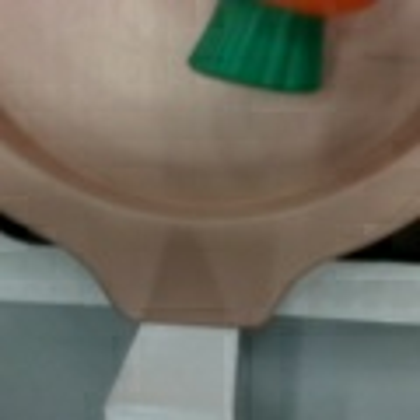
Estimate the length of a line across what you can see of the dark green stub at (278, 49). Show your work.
Real span ~ 1.7 cm
Edge pixels: (207, 32), (319, 60)
Span in pixels = sqrt((319 - 207)**2 + (60 - 32)**2) = 115 px
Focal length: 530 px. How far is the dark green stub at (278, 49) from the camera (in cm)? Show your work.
Depth = focal length * real span / span in pixels = 530 * 1.7 / 115 = 7.8 cm
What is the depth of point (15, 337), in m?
0.163
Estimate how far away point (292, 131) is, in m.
0.099
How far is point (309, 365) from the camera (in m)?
0.157
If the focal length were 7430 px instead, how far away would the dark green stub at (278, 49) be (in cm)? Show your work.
Depth = focal length * real span / span in pixels = 7430 * 1.7 / 115 = 109.8 cm
